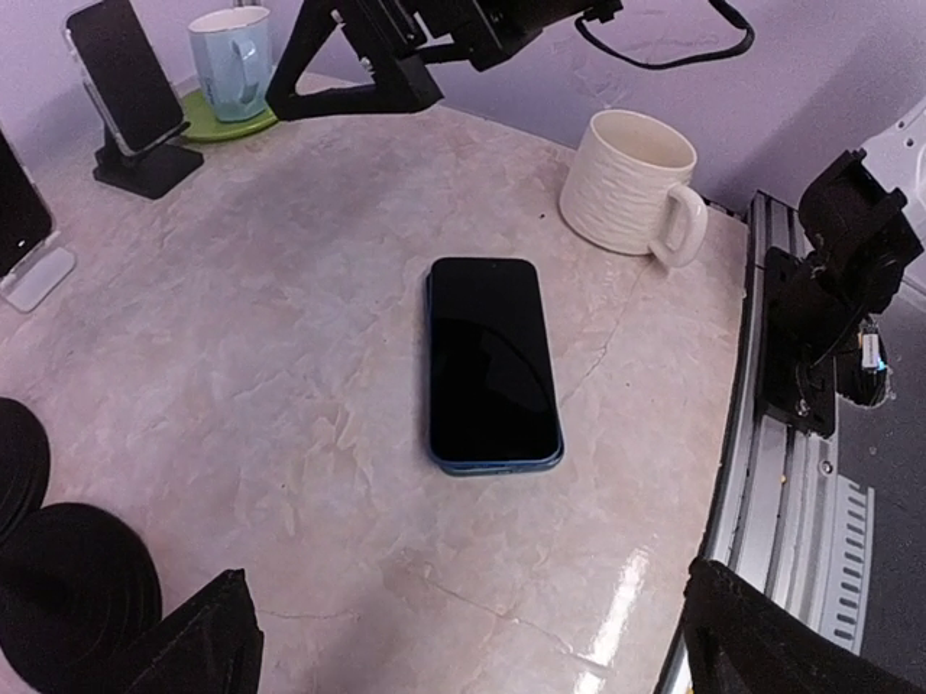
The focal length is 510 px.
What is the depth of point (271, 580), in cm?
22.3
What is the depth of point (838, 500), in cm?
27.2
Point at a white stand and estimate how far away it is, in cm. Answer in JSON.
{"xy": [47, 266], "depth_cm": 32.2}
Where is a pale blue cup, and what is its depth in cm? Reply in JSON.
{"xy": [229, 39], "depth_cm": 38.0}
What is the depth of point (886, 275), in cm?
25.3
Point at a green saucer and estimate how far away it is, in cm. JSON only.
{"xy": [204, 129], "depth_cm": 45.1}
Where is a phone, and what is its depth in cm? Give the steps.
Pixel: (494, 418)
Opposite edges: (430, 367), (550, 364)
Apparent span = sqrt((550 - 430)^2 + (367 - 364)^2) = 120 px
Actual span ≈ 7.0 cm
Distance from the camera = focal length * actual span / apparent span = 510 * 7.0 / 120 = 29.8 cm
